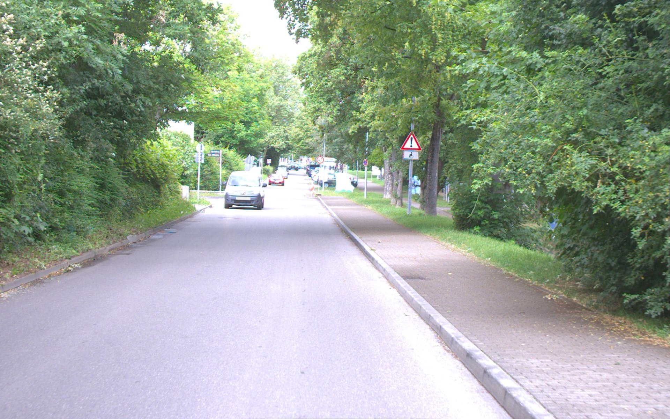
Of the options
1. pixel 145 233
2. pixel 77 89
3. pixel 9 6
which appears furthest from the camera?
pixel 145 233

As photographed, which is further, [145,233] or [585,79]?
[145,233]

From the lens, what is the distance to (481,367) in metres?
9.98

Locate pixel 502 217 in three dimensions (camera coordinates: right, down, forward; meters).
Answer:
(4.72, 0.33, 33.22)

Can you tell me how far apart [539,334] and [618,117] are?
248 cm

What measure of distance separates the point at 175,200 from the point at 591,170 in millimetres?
32450

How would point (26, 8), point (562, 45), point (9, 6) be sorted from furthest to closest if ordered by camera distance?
point (26, 8)
point (9, 6)
point (562, 45)

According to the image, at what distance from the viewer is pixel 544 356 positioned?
1050 cm

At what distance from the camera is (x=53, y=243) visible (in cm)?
2213

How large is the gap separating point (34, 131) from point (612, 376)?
1006cm

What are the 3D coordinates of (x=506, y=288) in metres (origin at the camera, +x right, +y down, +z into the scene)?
(2.45, 1.17, 16.89)

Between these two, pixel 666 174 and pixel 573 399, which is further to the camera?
pixel 666 174

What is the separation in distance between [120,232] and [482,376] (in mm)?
18773

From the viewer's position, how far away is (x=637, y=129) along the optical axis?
12406 millimetres

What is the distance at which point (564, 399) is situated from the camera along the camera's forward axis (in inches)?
321

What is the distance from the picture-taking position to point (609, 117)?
12.4 m

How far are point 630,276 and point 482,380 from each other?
434 centimetres

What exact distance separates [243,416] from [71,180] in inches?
612

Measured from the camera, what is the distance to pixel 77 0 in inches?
765

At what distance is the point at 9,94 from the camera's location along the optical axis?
53.8ft

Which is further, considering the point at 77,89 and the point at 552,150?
the point at 77,89

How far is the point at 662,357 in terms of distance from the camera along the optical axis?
1043cm

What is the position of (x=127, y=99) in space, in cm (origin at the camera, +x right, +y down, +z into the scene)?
(-497, -254, 2901)
